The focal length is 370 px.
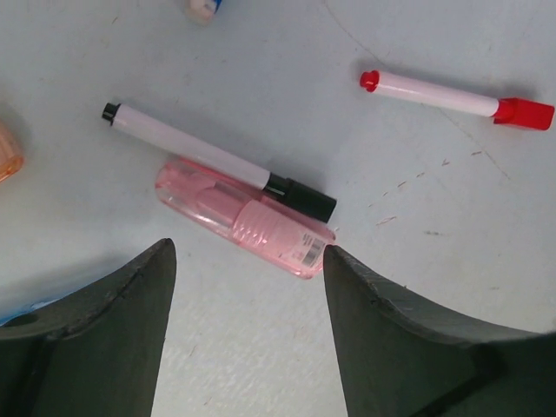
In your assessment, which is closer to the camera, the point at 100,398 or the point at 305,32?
the point at 100,398

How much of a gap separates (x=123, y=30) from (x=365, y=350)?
0.459 ft

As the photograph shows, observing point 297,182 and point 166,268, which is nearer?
point 166,268

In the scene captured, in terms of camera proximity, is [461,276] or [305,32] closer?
[305,32]

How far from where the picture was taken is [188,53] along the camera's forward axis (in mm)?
149

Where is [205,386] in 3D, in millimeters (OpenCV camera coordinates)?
(-37, 89, 184)

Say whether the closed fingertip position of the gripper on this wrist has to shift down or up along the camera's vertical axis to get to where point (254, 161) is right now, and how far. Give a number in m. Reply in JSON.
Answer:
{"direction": "up", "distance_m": 0.039}

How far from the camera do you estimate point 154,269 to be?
117 millimetres

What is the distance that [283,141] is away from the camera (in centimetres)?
16.9

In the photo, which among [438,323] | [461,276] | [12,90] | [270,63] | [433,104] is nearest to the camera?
[438,323]

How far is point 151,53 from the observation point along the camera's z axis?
0.14m

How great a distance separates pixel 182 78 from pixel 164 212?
0.06 metres

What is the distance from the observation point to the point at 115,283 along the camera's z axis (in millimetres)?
99

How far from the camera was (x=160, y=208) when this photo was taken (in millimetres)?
158

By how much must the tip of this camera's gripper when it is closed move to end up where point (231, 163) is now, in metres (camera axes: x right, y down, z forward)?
(-0.007, -0.037, 0.007)

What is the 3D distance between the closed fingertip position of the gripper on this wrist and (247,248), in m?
0.02

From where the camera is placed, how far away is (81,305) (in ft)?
0.27

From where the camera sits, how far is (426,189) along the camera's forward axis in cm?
19.8

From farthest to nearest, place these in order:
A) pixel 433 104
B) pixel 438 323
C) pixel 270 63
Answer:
pixel 433 104, pixel 270 63, pixel 438 323

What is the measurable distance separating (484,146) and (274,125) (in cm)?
11.6

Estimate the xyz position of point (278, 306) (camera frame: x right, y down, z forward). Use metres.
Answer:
(0.000, 0.049, 0.187)

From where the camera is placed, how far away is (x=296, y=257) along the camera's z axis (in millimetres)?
169

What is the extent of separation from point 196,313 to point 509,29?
0.21m

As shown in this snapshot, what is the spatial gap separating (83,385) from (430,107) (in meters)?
0.18

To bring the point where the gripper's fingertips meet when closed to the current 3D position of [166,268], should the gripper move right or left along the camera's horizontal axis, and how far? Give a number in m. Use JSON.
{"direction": "left", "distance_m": 0.028}

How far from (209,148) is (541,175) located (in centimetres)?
18.9

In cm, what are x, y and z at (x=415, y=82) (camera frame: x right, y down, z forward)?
(6.2, -5.7, 17.5)
